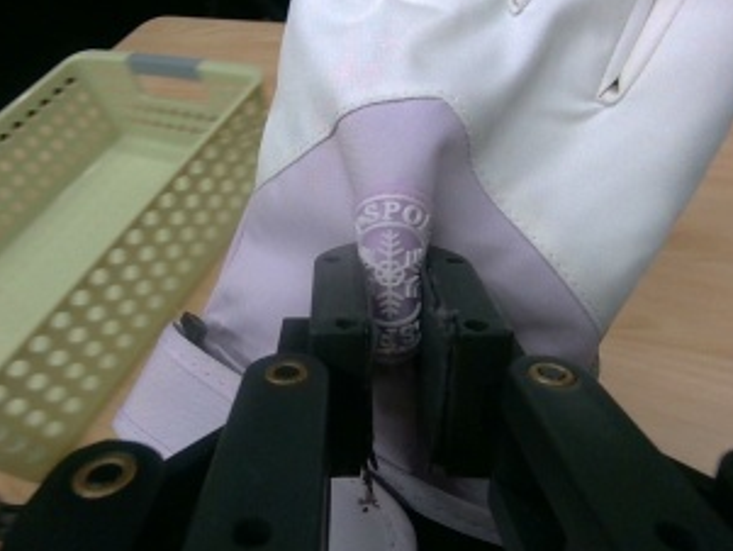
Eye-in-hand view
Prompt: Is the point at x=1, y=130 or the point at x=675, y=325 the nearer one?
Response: The point at x=675, y=325

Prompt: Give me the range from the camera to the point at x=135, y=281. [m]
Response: 0.303m

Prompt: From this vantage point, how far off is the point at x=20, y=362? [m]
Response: 0.251m

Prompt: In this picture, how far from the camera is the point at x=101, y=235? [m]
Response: 0.413m

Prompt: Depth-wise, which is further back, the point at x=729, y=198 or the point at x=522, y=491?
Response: The point at x=729, y=198

